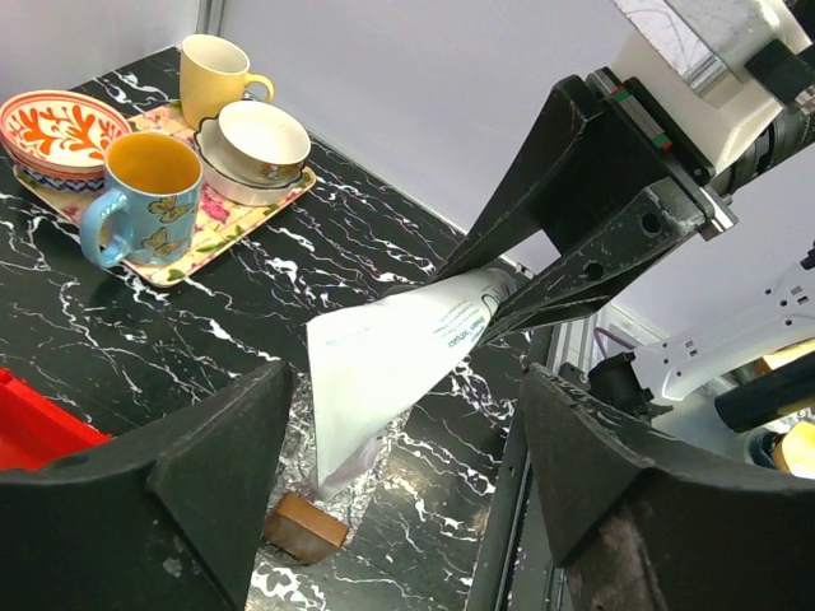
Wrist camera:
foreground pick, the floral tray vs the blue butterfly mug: The blue butterfly mug.
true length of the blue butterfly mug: 13.3 cm.
